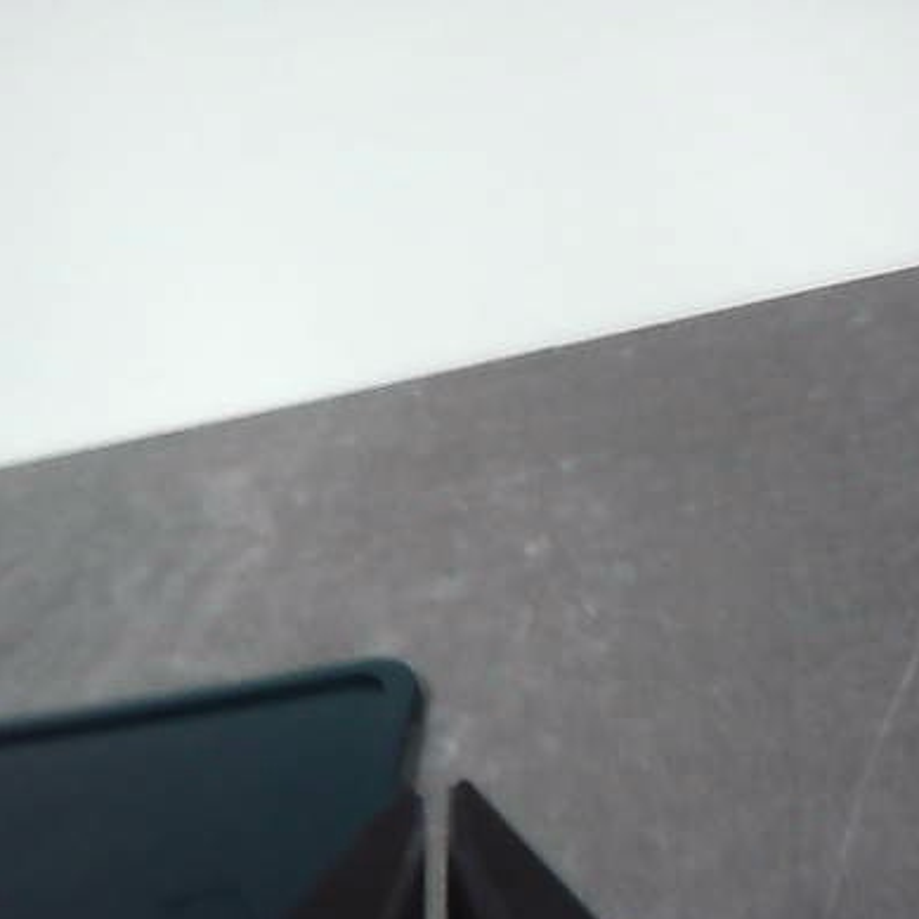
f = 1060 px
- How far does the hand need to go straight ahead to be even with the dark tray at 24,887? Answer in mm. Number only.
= 190
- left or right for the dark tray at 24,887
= left
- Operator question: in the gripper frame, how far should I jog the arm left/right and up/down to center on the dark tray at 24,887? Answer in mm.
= left 136; down 158
